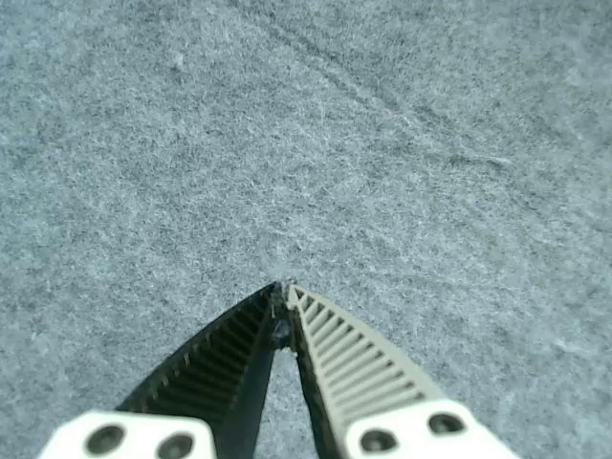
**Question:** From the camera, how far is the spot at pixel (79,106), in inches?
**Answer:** 6.4 in

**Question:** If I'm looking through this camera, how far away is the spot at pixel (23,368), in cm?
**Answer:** 16.3 cm

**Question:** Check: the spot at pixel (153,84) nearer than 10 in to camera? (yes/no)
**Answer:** yes

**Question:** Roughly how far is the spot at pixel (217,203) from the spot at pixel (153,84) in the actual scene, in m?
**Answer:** 0.050 m

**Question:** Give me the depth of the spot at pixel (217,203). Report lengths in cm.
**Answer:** 16.4 cm

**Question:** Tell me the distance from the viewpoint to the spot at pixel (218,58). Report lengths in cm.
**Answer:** 16.3 cm

